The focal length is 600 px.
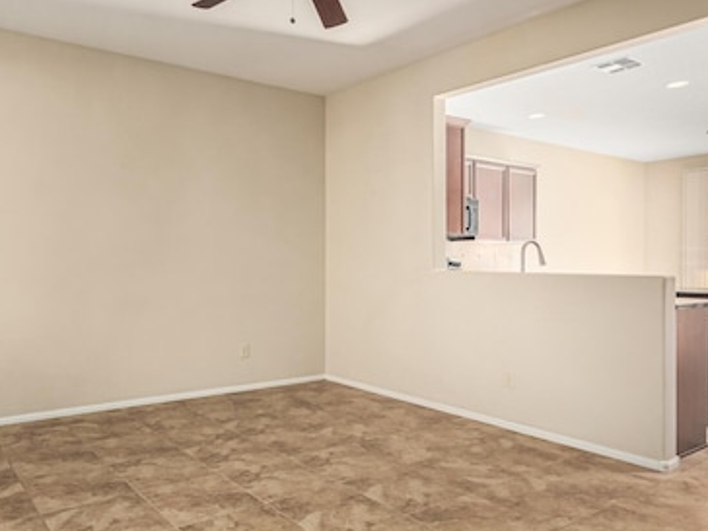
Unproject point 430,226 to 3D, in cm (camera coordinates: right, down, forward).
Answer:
(57, -30, 484)

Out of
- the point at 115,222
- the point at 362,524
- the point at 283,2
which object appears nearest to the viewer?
the point at 362,524

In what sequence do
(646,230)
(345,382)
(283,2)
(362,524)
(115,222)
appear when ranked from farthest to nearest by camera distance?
1. (646,230)
2. (345,382)
3. (115,222)
4. (283,2)
5. (362,524)

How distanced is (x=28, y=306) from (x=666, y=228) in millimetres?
8930

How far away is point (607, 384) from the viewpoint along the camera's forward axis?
154 inches

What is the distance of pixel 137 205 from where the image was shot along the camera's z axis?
4564mm

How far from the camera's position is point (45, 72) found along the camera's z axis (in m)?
4.09

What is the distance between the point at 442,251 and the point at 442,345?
738 millimetres

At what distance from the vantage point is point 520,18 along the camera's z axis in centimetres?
417

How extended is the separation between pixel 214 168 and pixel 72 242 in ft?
4.57

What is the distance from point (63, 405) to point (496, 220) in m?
5.15

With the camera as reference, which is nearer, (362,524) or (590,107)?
(362,524)

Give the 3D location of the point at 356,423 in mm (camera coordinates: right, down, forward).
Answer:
(0, 1130, 4317)

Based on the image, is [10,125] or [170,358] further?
[170,358]

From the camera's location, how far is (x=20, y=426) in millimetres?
3833

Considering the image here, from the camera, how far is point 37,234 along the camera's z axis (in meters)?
4.04

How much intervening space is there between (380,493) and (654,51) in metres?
3.80

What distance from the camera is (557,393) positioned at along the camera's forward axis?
413cm

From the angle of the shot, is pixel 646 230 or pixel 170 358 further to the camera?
pixel 646 230

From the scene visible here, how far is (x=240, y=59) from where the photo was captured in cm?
475

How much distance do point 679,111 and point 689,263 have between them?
11.8ft

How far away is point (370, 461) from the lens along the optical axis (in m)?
3.49

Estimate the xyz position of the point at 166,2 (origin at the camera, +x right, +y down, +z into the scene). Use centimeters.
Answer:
(-119, -166, 366)
